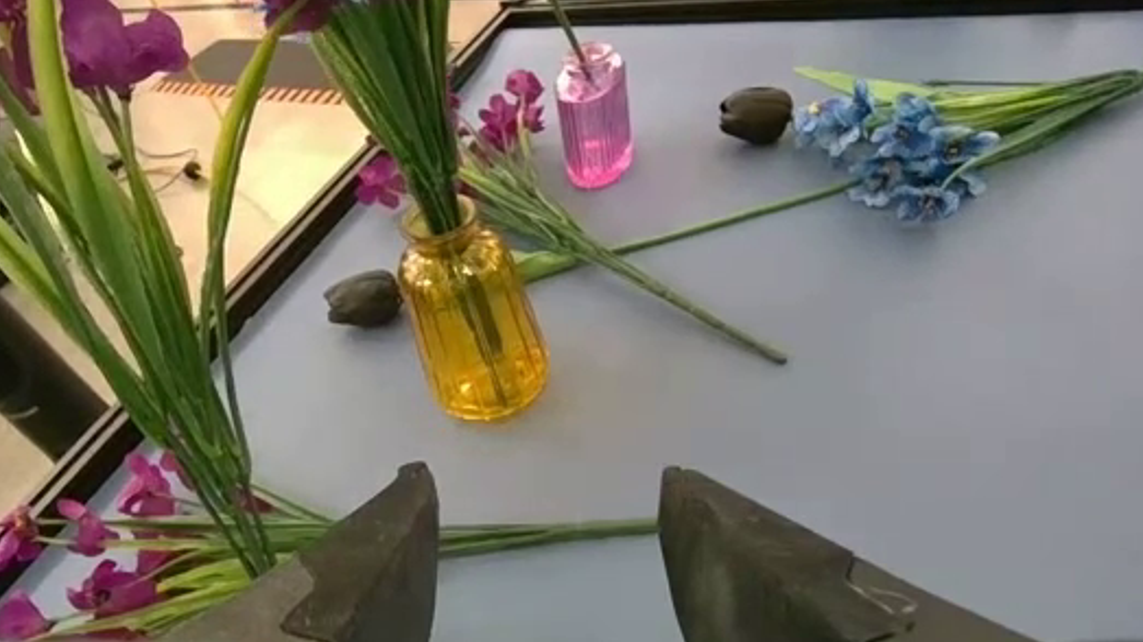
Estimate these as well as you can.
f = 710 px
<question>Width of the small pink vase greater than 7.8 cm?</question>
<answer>No.</answer>
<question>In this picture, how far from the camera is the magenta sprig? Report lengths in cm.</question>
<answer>30.4</answer>
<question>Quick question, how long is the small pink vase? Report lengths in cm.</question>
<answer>9.3</answer>
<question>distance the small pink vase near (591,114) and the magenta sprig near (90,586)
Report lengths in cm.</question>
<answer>38.7</answer>
